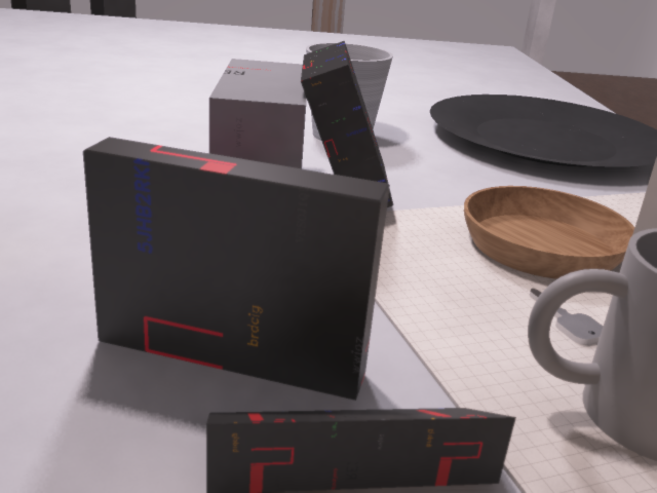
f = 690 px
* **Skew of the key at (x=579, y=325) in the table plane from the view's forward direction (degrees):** 26
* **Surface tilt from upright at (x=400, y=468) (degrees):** 0
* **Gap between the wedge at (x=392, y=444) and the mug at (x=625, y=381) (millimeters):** 37
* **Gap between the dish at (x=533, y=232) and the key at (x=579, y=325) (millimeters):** 20
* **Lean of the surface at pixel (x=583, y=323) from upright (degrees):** 90
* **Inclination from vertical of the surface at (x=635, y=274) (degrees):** 0
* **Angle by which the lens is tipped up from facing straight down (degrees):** 64
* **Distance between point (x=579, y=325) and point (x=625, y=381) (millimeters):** 94
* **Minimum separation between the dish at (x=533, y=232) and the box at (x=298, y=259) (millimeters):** 152
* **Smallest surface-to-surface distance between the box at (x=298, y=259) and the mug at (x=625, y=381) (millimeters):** 71
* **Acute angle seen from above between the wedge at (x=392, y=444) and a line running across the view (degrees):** 7
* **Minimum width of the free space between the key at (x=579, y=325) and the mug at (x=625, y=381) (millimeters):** 25
